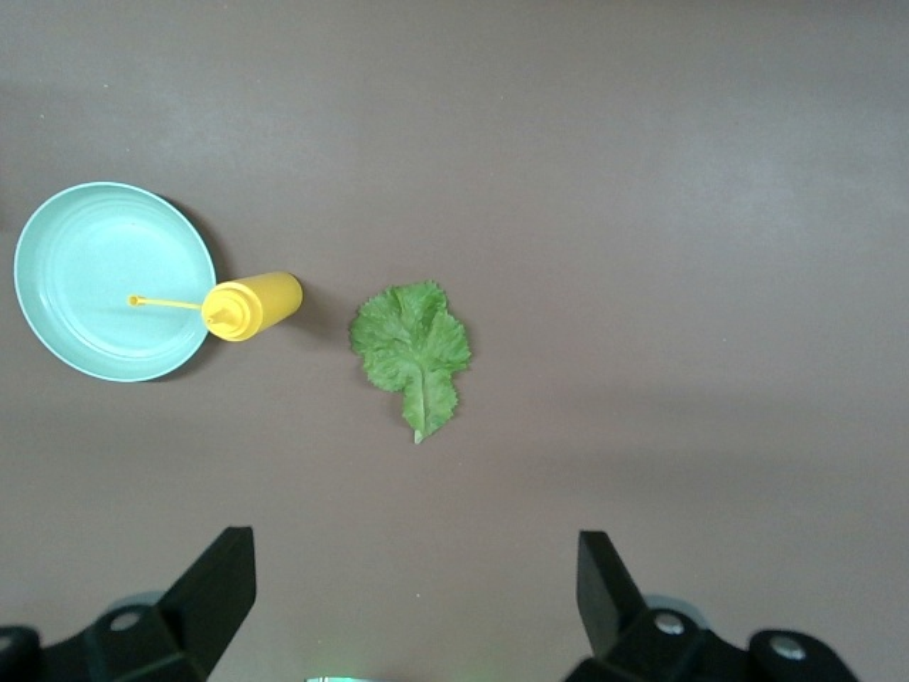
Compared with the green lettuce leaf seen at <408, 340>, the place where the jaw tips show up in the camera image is lower.
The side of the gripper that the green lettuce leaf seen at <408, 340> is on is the left.
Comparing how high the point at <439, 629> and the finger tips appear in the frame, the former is lower.
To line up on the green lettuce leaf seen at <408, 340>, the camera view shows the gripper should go up.
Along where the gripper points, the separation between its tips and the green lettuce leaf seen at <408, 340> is 41.3cm.
